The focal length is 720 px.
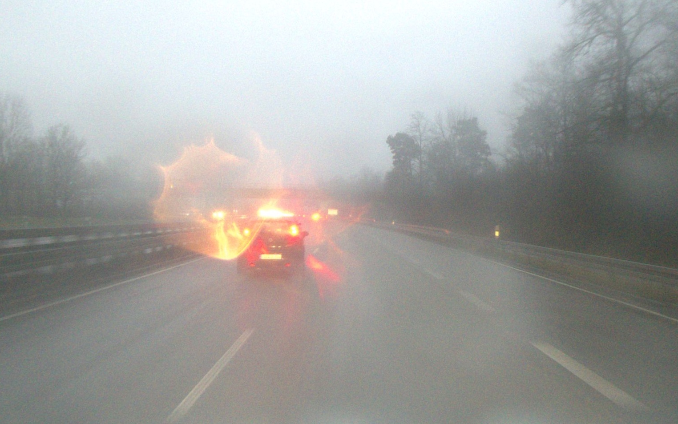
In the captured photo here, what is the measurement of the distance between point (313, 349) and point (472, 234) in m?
23.1

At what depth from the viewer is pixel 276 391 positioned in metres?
6.39

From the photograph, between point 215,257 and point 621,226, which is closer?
point 215,257

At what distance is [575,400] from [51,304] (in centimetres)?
919

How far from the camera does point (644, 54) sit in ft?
123

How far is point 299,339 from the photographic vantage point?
9.01 m

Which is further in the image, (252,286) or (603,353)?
(252,286)

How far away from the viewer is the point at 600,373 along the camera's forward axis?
7.13 meters

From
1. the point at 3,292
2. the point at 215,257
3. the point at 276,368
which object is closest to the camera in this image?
the point at 276,368

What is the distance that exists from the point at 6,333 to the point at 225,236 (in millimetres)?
7186

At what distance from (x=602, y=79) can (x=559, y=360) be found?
115 feet

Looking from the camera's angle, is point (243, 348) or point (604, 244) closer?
point (243, 348)

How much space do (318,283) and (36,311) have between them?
21.3 ft

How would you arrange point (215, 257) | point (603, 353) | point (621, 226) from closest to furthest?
point (603, 353)
point (215, 257)
point (621, 226)

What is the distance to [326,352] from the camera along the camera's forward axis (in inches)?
311

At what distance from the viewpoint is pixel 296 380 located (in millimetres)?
6837

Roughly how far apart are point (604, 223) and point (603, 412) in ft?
104

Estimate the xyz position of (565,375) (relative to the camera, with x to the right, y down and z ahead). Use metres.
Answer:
(2.28, 1.57, 7.15)

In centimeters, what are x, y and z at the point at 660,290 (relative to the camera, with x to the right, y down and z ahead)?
(701, 163, 1539)

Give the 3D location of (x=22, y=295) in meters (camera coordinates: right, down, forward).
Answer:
(-5.30, 1.33, 12.24)

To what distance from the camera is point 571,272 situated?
20708mm

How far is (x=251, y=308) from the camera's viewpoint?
16249 millimetres

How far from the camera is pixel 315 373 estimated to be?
7.04 m
